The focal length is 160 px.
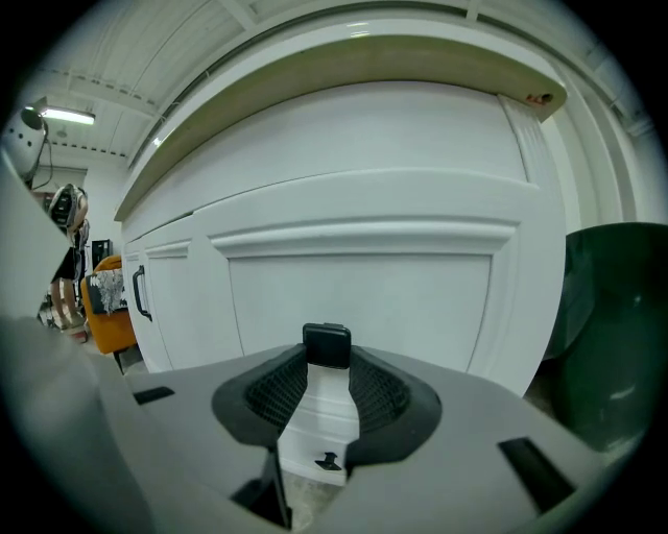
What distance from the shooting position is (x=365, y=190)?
0.092 m

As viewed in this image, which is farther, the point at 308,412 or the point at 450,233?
the point at 308,412

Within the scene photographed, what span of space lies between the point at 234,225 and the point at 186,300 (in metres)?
0.144

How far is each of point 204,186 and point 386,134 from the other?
0.602 feet

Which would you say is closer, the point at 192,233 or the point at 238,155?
the point at 238,155

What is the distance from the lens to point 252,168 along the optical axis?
114 mm

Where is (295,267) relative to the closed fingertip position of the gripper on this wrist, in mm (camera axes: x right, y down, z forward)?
(-20, -54, 8)

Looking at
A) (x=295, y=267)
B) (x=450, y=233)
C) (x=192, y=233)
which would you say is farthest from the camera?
(x=192, y=233)

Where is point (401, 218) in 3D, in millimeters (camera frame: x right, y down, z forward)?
(41, -30, 86)

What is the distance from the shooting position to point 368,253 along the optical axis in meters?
0.100

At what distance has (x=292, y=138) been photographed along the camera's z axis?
0.102 metres

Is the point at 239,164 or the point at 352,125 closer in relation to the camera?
the point at 352,125

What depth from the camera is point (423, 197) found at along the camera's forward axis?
0.272 ft

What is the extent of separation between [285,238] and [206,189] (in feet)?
0.399

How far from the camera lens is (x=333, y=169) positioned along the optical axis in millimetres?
98

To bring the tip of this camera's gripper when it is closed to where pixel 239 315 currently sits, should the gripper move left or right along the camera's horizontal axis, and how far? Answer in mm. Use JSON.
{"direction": "left", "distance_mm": 82}

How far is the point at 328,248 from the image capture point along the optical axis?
0.105 metres

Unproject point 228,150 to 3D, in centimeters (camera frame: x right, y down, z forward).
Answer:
(-10.5, -11.9, 11.9)

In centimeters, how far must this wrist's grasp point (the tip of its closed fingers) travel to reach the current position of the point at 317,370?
4.9

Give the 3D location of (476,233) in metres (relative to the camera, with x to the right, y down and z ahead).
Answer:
(0.091, -0.022, 0.077)

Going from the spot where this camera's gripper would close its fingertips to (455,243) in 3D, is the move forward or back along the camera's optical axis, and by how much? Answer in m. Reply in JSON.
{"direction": "back", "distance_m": 0.025}

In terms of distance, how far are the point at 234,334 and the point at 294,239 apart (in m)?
0.122

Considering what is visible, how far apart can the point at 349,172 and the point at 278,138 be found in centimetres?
7.2

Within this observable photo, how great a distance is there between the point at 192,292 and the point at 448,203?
265mm

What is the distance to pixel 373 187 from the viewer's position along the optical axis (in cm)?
9.1

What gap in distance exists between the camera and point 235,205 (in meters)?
0.121

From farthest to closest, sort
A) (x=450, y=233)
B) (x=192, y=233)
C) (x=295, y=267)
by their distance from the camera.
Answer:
(x=192, y=233)
(x=295, y=267)
(x=450, y=233)
